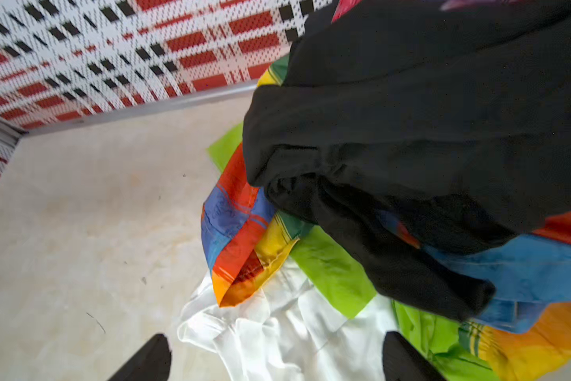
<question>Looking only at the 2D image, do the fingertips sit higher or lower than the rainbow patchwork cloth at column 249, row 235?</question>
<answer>In the 2D image, the fingertips appear lower than the rainbow patchwork cloth at column 249, row 235.</answer>
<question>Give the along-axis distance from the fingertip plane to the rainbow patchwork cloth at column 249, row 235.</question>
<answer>For the fingertips to be even with the rainbow patchwork cloth at column 249, row 235, the arm must advance 141 millimetres.</answer>
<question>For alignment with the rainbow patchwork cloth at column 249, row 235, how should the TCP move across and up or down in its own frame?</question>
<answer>In gripper coordinates, pointing the fingers straight at the rainbow patchwork cloth at column 249, row 235 calls for a shift of 24 millimetres to the left and 49 millimetres down.</answer>
